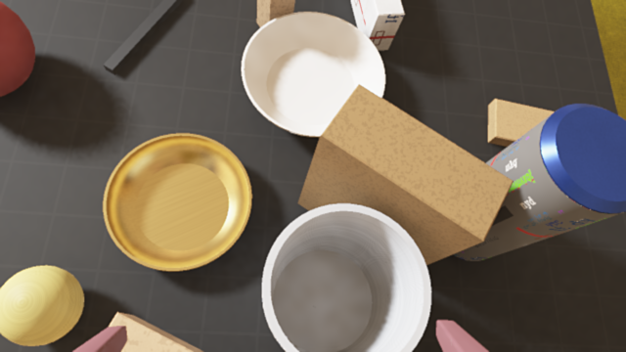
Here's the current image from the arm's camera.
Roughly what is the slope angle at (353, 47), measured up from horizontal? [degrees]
Around 47 degrees
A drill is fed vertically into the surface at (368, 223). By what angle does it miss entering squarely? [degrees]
Around 89 degrees
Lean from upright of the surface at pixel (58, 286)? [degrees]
Around 41 degrees
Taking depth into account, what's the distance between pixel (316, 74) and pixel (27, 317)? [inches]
Around 9 inches
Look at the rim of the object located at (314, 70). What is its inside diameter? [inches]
Around 4 inches
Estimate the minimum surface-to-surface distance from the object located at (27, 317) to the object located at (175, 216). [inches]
Around 1 inch
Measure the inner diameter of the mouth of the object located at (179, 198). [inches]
Around 3 inches
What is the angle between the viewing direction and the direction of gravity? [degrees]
Around 22 degrees
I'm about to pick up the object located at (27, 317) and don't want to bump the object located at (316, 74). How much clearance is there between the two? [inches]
Around 6 inches
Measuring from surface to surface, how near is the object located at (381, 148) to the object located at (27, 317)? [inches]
Around 6 inches
